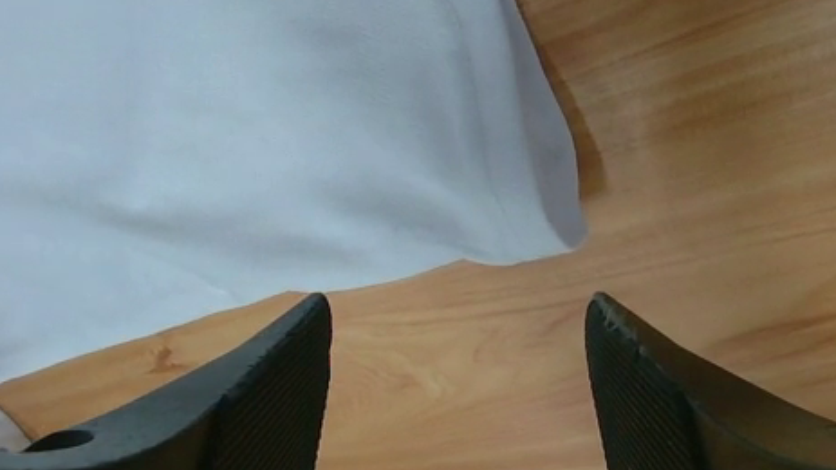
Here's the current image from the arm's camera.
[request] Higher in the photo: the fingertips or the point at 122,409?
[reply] the fingertips
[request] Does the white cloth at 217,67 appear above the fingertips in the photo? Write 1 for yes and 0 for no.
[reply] 1
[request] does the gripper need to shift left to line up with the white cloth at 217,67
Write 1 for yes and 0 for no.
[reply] 1
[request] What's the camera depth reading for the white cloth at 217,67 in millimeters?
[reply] approx. 193 mm
